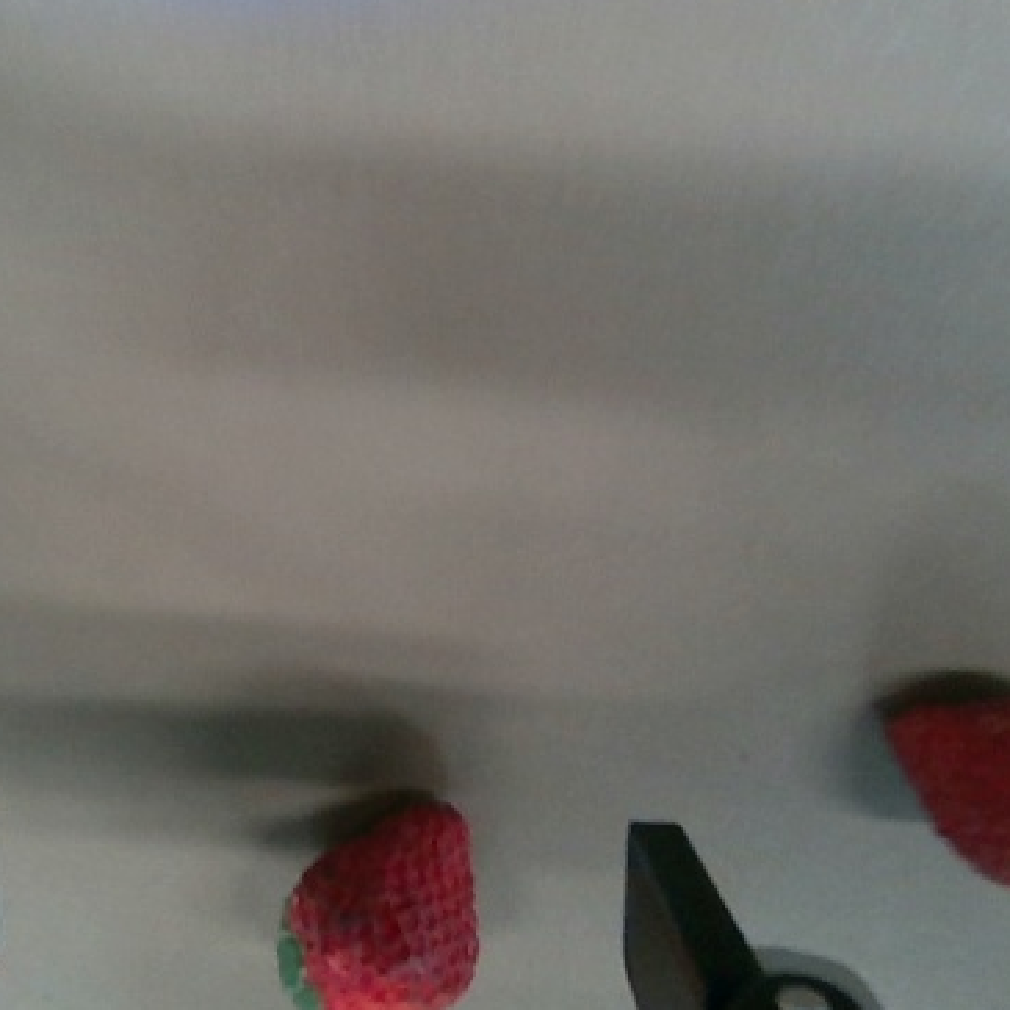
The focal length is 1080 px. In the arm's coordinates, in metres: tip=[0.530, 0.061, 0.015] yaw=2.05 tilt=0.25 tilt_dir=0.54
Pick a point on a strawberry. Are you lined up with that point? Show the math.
Strawberry: pixel (380, 914)
Spot straight below the gripper: (324, 763)
Error right in the picture ≈ 0.008 m
Error up in the picture ≈ -0.012 m
Picture right, in the arm's axes = (cos(yaw), sin(yaw)) = (cos(2.05), sin(2.05)) = (-0.461, 0.887)
Picture up, in the arm's axes = (-sin(yaw), cos(yaw)) = (-0.887, -0.461)
Move = error right × picture right + error up × picture up = 0.008 × (-0.461, 0.887) + (-0.012) × (-0.887, -0.461) = (0.007, 0.013) m
New position = tip + move = (0.530, 0.061) + (0.007, 0.013) = (0.537, 0.074) m
Distance to move = √(0.007² + 0.013²) = 0.015 m
Lined up (within 0.02 m)? 0.015 < 0.02, so yes
